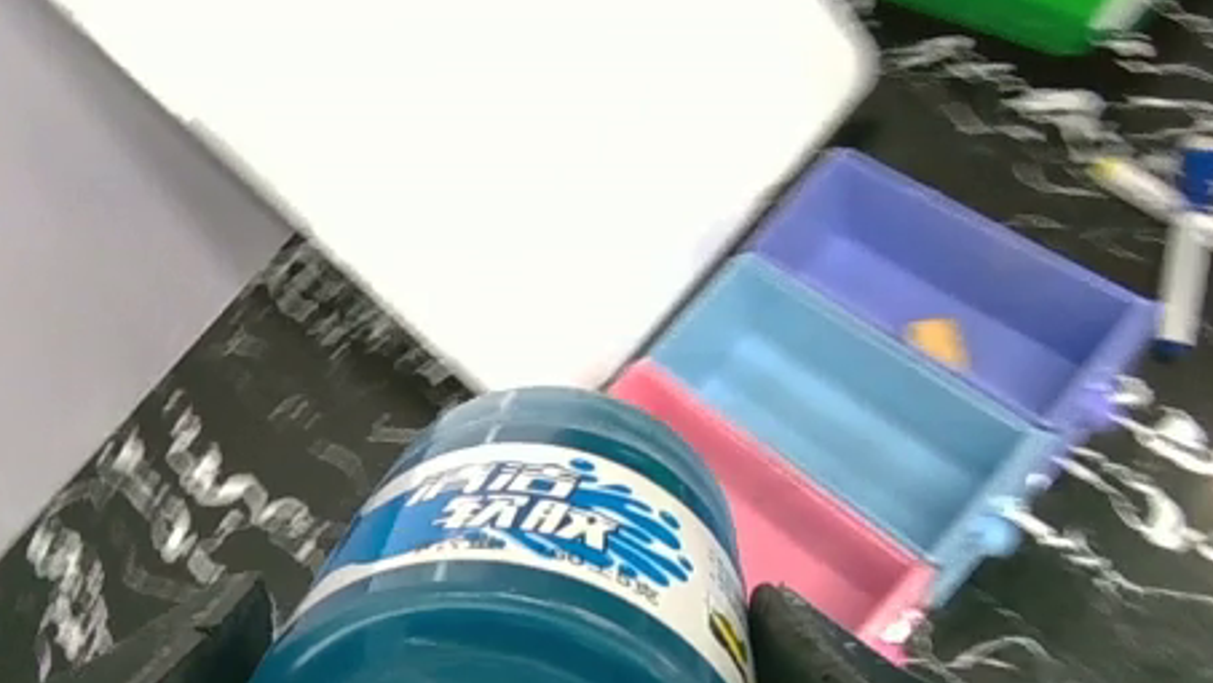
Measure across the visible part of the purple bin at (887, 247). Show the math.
Physical size ≈ 17.4 cm
Edge pixels: (802, 183), (1116, 378)
Apparent size = √((1116 − 802)² + (378 − 183)²) = 370 px
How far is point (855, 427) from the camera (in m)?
0.536
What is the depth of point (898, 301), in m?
0.553
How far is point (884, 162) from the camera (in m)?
0.590
